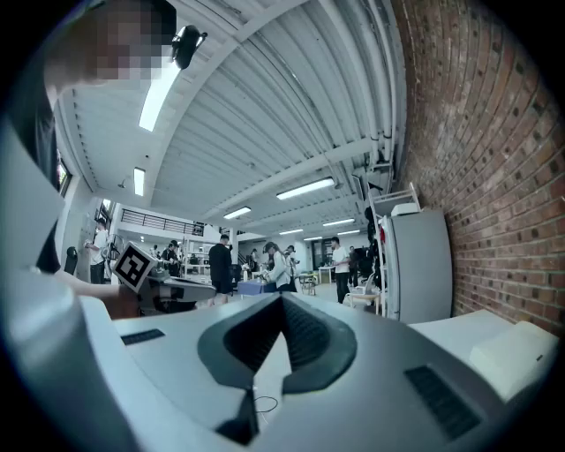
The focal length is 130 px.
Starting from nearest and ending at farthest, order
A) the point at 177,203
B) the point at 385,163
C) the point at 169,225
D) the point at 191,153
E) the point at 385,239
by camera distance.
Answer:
the point at 385,239, the point at 385,163, the point at 191,153, the point at 177,203, the point at 169,225

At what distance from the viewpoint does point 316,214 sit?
4.49 metres

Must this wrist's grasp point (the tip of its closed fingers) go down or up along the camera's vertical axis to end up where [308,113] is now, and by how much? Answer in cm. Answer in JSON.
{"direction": "up", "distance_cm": 152.2}

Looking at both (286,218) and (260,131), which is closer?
(260,131)

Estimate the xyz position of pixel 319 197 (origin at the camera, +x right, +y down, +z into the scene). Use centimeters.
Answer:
(103.8, -82.4, 370.7)

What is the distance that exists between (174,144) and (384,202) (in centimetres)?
335.3

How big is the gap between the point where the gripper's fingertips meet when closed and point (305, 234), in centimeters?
474.1

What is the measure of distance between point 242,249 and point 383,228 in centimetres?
436.4

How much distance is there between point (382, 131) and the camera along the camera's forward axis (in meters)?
1.23

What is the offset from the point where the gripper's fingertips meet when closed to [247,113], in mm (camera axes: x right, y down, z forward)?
(-462, -1542, 1311)

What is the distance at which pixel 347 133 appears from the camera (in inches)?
67.49

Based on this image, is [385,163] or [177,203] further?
[177,203]

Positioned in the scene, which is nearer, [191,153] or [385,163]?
[385,163]

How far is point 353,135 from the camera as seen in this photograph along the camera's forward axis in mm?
1720

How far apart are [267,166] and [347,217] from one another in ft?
11.32

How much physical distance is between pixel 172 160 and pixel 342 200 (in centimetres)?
430.2

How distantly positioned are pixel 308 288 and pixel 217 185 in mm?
3932

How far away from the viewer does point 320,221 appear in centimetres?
462.9

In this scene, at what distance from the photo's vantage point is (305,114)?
4.687 feet

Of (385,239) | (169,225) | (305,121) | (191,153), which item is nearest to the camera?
(385,239)

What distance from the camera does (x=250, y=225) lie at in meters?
4.70

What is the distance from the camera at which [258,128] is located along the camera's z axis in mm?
1656

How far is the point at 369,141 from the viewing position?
1.64 m

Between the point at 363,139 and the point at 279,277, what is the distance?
2.71 meters

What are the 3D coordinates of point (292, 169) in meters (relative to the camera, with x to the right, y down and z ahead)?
(0.182, -1.067, 2.413)

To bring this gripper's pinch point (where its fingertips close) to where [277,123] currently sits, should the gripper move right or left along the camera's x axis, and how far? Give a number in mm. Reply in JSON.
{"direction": "left", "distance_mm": 69}

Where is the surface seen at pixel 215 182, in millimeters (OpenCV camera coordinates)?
(-1556, -1009, 2800)
